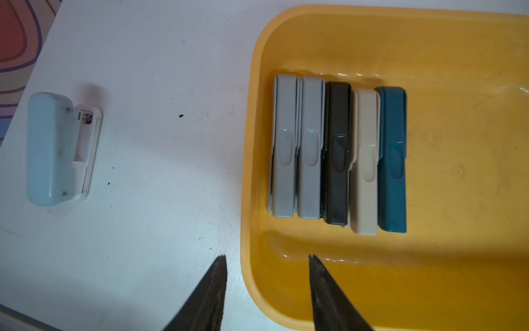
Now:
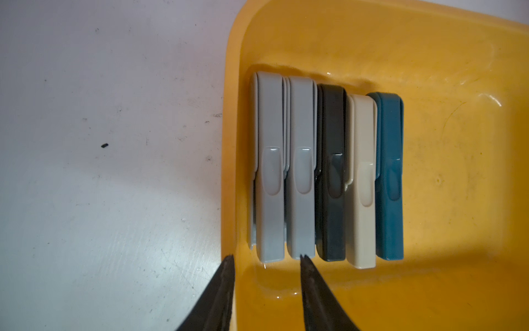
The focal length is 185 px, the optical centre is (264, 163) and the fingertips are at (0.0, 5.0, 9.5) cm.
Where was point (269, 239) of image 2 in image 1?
[281, 199]
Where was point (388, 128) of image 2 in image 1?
[392, 114]
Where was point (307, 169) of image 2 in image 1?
[315, 147]
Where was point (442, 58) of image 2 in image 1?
[450, 51]
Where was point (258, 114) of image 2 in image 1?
[277, 103]
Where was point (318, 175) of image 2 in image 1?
[325, 153]
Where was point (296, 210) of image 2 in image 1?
[304, 179]
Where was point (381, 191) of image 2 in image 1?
[384, 169]
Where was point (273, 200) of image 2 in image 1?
[285, 169]
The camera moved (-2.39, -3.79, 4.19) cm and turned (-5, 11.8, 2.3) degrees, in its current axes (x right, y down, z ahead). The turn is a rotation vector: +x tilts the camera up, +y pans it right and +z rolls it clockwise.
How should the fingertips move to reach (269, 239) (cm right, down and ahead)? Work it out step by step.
In image 1: (281, 199)
Lens distortion: small
With the camera's turn undone = (281, 199) rotated by (5, -11.8, -2.3) degrees = (244, 183)
Shift in y = 183 - 239 = -56 px
Pixels from centre = 183 - 163 = 20 px
Depth = (focal length · move down - pixels from centre · move ahead) / shift = (185 · (-3.79) - 20 · 4.19) / (-56) = (-701.15 - 83.8) / (-56) = -784.95 / (-56) = 14.0 cm
Right of the camera ≈ 0.4 cm
Down from the camera ≈ 5.4 cm
Offset = (right, down, depth) - fingertips = (0.4, 5.4, 14.0) - (0.0, 5.0, 9.5) = (0.4, 0.4, 4.5) cm
Would closing now pinch that exact spot? no
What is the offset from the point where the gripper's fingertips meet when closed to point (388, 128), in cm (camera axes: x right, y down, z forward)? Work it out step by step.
In image 1: (392, 114)
Lens distortion: small
With the camera's turn undone = (392, 114) rotated by (5, -11.8, -2.3) degrees = (342, 99)
Shift in x = 342 - 388 = -46 px
Pixels from centre = 342 - 264 = 78 px
Depth = (focal length · move right - pixels from centre · move ahead) / shift = (185 · (-2.39) - 78 · 4.19) / (-46) = (-442.15 - 326.82) / (-46) = -768.97 / (-46) = 16.7 cm
Right of the camera ≈ 11.2 cm
Down from the camera ≈ -3.0 cm
Offset = (right, down, depth) - fingertips = (11.2, -3.0, 16.7) - (0.0, 5.0, 9.5) = (11.2, -8.0, 7.2) cm
Would closing now pinch that exact spot? no
